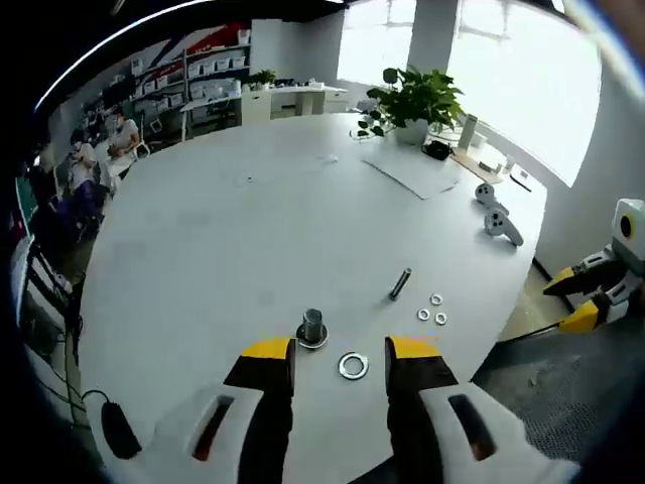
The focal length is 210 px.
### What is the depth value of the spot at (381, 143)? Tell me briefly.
Somewhere near 30 in.

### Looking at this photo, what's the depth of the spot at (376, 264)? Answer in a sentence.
The spot at (376, 264) sits about 13 in away.

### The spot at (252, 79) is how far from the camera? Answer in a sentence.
It's about 91 in away.

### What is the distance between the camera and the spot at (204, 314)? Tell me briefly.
Around 9 in.

